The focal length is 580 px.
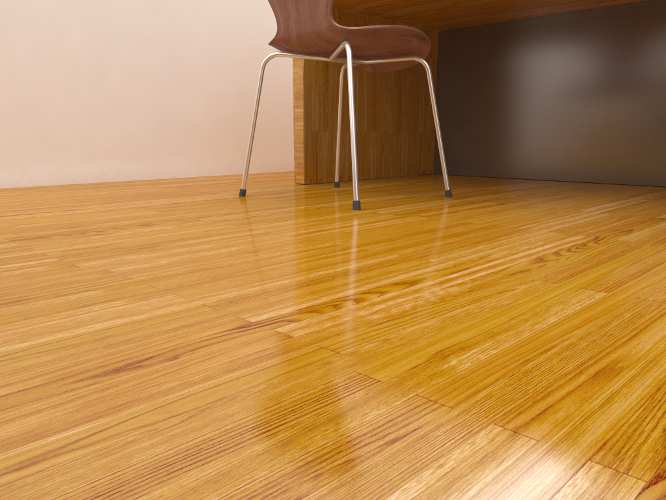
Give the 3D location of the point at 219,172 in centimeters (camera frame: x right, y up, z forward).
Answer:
(-46, 31, 231)

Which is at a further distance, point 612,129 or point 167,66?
point 167,66

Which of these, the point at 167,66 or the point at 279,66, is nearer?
the point at 167,66

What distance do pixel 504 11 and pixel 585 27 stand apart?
0.27 meters

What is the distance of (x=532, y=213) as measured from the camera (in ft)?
3.92

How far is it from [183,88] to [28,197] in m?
0.83

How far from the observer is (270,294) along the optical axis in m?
0.59

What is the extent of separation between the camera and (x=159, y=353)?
16.9 inches

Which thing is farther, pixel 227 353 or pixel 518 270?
pixel 518 270

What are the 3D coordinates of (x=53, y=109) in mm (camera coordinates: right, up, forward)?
(-889, 446, 1836)

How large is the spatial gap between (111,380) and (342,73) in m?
1.41

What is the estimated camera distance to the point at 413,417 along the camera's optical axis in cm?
33

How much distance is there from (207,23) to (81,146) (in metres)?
0.68

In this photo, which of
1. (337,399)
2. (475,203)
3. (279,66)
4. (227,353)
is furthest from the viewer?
(279,66)

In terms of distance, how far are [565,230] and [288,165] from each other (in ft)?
5.67

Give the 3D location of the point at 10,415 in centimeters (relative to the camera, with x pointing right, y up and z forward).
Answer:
(-19, -10, 34)

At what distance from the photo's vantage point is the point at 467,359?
42cm

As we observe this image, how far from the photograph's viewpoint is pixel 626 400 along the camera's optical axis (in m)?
0.35

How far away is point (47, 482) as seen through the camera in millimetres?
271

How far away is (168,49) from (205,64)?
0.52 ft

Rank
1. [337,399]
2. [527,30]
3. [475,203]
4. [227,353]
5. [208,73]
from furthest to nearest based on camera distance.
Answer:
1. [208,73]
2. [527,30]
3. [475,203]
4. [227,353]
5. [337,399]

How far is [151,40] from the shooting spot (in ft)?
6.68

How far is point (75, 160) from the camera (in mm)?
1905
